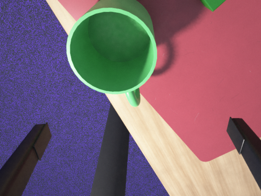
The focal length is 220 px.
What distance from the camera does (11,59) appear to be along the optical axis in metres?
1.181

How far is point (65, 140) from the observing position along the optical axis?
1.478 metres

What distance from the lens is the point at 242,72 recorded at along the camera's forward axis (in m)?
0.288

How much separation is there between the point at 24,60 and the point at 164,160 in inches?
41.56

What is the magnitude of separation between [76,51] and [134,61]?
79 mm

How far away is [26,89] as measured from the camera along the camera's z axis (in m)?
1.278

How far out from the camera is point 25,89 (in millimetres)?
1276

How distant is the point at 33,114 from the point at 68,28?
123.2 cm

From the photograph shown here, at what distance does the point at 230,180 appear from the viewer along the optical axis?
407 millimetres

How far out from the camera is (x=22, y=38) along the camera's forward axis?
3.661 feet

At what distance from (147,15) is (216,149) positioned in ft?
0.851

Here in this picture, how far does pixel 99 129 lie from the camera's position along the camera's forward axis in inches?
55.57

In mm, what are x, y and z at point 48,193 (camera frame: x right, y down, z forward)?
(-664, 776, 1798)

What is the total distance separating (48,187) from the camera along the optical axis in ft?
5.757

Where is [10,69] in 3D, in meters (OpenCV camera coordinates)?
(-0.651, -0.154, 1.212)

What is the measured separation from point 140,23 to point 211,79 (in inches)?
6.22

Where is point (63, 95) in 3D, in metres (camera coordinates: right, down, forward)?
(-0.392, -0.018, 1.284)

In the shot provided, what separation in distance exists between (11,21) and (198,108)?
42.57 inches
